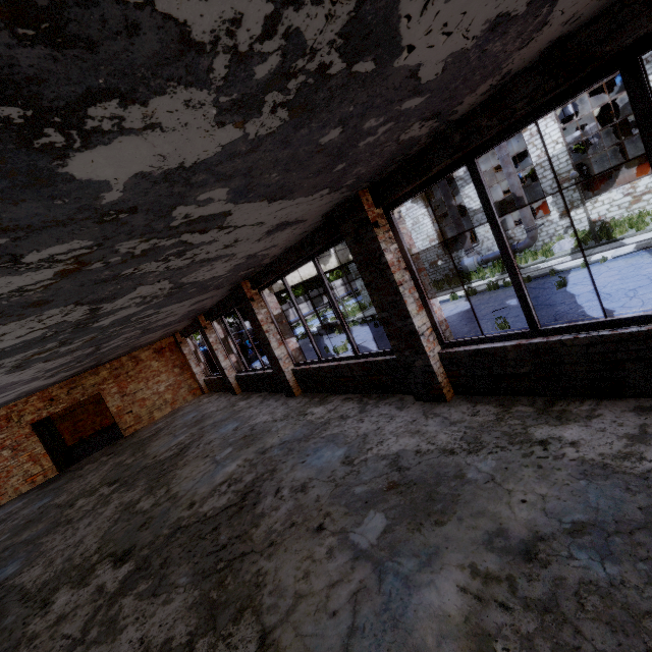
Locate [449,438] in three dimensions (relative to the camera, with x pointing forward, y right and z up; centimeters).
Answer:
(386, 147, -133)

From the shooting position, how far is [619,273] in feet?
33.4

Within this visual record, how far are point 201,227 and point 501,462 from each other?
11.9 ft

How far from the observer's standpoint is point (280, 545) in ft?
11.1

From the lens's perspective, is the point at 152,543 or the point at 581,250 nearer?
the point at 152,543

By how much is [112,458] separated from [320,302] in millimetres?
42410

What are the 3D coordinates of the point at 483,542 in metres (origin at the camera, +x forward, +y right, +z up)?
(2.45, 1.18, -1.63)

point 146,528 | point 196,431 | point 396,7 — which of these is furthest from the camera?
point 196,431

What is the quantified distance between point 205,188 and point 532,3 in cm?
226

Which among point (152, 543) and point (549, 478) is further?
point (152, 543)

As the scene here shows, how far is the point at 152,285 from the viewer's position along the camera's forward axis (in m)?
4.33

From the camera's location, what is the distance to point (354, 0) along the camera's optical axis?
1.29 meters

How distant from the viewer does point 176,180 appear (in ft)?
6.60

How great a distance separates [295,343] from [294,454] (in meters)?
3.72

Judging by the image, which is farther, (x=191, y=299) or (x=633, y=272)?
(x=633, y=272)

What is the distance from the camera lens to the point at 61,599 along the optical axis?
422cm

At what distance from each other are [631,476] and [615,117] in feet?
130

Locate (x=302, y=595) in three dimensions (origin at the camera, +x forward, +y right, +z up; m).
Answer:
(2.71, -0.20, -2.24)

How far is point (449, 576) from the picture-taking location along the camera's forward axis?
91.5 inches

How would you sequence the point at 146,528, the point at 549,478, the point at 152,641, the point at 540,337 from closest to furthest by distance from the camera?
the point at 549,478
the point at 152,641
the point at 540,337
the point at 146,528

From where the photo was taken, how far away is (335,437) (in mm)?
5195

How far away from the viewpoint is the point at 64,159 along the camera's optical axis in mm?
1421

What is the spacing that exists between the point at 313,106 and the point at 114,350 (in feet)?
36.5
